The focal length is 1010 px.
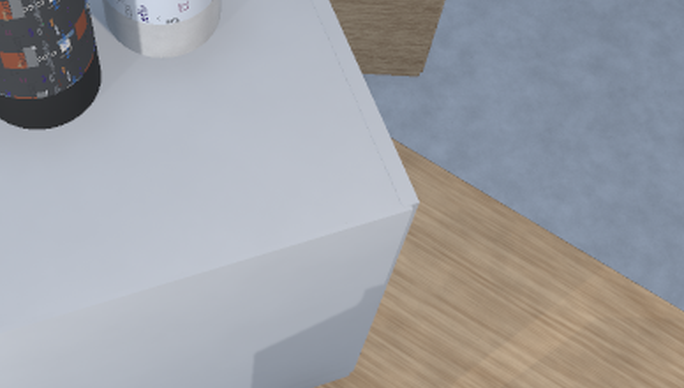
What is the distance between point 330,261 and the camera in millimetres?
751

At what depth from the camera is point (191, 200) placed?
2.312 ft

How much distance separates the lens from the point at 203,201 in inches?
27.76

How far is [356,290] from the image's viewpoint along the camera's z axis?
830 mm

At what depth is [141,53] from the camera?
75.5 cm

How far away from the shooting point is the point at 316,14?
789 millimetres

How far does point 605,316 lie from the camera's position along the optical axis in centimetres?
113.1
